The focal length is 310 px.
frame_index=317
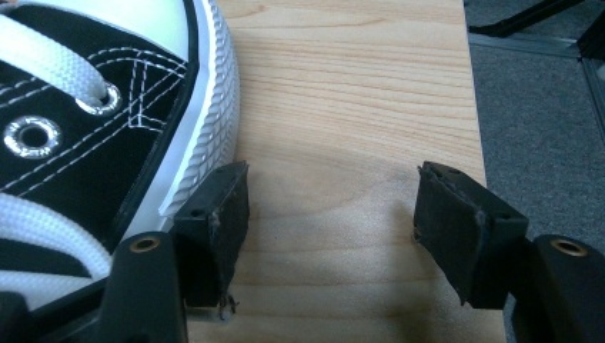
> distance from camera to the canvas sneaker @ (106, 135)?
Roughly 7.8cm.
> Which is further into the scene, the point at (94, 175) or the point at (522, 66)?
The point at (522, 66) is the more distant one.
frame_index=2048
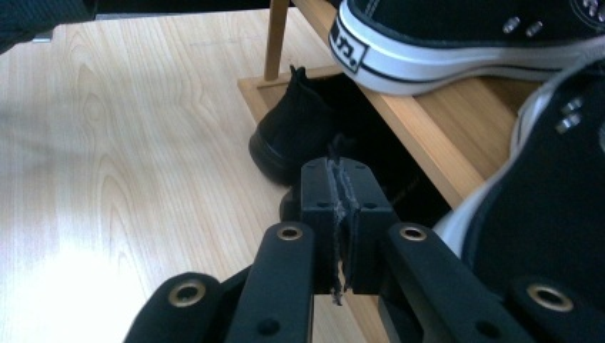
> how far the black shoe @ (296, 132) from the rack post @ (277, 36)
15.8cm or so.
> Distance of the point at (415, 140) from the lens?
Maybe 16.2cm.
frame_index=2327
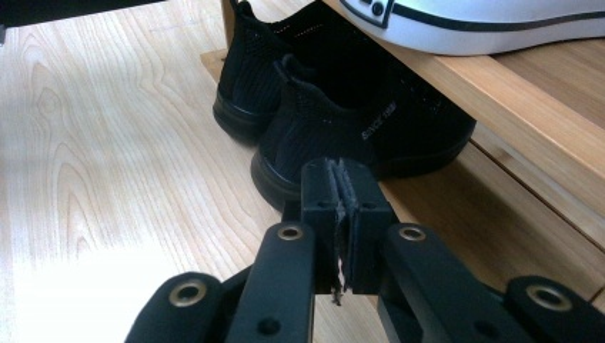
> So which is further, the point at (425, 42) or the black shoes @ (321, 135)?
The black shoes @ (321, 135) is deeper.
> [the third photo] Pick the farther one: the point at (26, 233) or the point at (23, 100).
The point at (23, 100).
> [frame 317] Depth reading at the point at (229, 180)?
Looks like 7.9cm.
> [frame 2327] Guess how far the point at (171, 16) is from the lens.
The camera is 47.0cm from the point at (171, 16).
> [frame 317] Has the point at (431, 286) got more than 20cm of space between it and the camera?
no
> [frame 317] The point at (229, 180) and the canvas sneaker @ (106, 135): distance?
Best guess: 3.3cm.
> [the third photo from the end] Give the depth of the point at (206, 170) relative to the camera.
Roughly 8.7cm.
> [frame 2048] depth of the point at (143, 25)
Around 46.7cm.
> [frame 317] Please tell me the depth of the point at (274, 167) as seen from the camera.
Approximately 12.1cm.
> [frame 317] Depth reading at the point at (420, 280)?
10.0cm, roughly.
